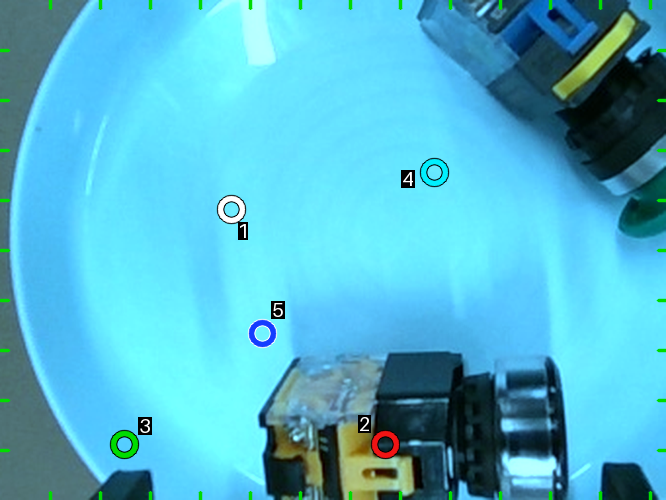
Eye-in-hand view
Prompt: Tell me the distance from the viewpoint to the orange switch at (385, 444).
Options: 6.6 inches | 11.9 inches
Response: 6.6 inches

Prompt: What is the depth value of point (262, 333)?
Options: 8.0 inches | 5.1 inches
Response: 8.0 inches

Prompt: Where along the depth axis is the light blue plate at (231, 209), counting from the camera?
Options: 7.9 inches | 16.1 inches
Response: 7.9 inches

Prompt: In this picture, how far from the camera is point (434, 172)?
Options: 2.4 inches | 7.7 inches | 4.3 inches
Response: 7.7 inches

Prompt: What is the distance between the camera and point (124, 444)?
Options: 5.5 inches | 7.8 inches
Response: 7.8 inches

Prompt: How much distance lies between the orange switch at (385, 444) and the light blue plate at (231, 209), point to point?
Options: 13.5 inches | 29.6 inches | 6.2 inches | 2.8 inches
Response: 2.8 inches

